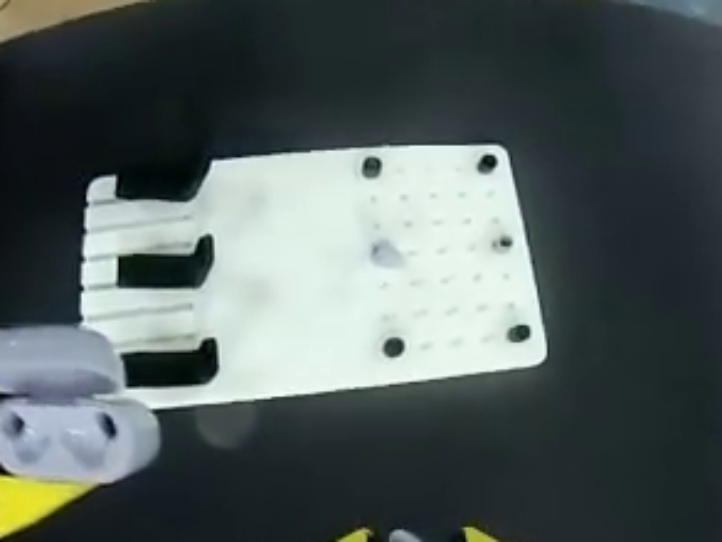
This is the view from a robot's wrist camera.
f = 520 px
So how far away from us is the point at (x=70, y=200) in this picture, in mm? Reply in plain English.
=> The distance between the lens and the point at (x=70, y=200) is 335 mm.
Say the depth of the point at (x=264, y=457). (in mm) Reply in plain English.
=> The point at (x=264, y=457) appears at a camera distance of 292 mm.
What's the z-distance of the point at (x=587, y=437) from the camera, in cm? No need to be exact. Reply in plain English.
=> Seen from the camera, the point at (x=587, y=437) lies at a depth of 31 cm.
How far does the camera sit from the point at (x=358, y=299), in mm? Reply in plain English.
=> In camera coordinates, the point at (x=358, y=299) has a depth of 319 mm.
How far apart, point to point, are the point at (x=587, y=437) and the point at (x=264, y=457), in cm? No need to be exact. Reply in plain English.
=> A string stretched from the point at (x=587, y=437) to the point at (x=264, y=457) would measure 21 cm.
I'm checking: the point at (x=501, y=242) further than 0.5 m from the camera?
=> nope
